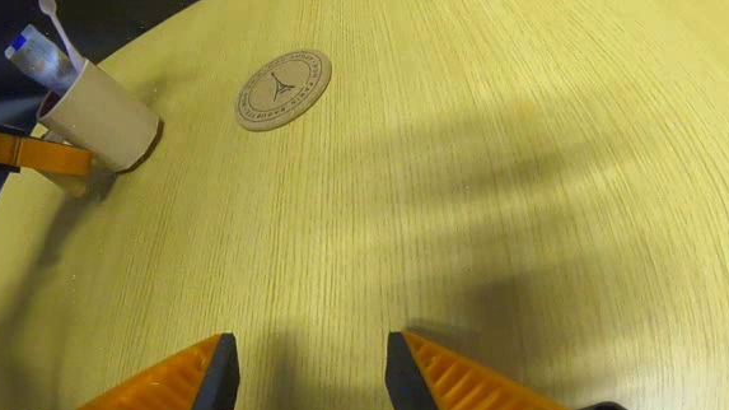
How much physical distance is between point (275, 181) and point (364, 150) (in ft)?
0.209

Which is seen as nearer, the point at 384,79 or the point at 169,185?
the point at 384,79

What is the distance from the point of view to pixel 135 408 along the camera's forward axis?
0.292 feet

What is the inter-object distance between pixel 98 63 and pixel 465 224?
0.721 meters

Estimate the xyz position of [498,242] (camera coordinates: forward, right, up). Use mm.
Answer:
(180, 61, -20)

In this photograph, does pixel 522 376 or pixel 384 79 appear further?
pixel 384 79

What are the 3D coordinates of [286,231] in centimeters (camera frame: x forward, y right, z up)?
(23.5, -4.5, -1.8)

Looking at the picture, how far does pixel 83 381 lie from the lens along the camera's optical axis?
0.770 ft

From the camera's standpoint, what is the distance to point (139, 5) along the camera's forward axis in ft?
1.595

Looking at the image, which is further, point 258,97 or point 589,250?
point 258,97

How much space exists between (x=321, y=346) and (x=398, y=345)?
59mm

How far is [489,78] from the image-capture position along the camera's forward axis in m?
0.228

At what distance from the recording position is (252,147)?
290 mm

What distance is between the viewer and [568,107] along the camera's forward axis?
0.195m

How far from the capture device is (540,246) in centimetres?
17.0

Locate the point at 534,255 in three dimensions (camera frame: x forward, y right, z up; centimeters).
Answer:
(16.9, 7.6, -2.6)

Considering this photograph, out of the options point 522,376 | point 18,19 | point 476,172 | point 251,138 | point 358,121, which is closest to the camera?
point 522,376

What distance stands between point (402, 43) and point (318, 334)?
9.00 inches

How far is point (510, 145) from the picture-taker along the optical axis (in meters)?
0.201

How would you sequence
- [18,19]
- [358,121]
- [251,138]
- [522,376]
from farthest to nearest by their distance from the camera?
[18,19] → [251,138] → [358,121] → [522,376]

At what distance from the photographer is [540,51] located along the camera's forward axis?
22.1 centimetres

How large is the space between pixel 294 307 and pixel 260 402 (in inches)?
2.42

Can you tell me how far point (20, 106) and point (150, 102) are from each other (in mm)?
520
